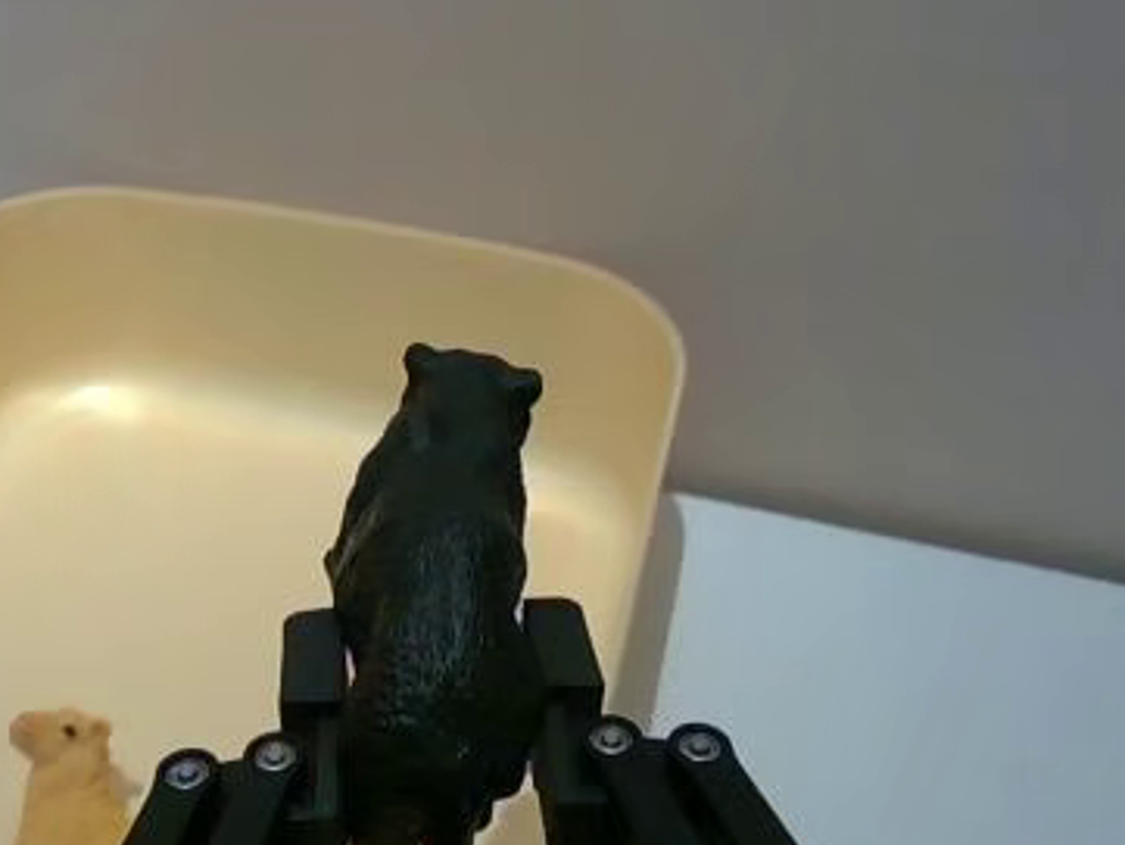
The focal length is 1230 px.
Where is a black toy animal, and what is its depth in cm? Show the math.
Pixel: (437, 528)
Edges: (338, 623), (518, 623)
Span in pixels = 518 - 338 = 180 px
Actual span ≈ 2.4 cm
Depth = focal length · actual span / span in pixels = 1230 · 2.4 / 180 = 16.4 cm
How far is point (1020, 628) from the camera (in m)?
0.366
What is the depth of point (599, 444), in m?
0.394
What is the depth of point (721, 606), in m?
0.376
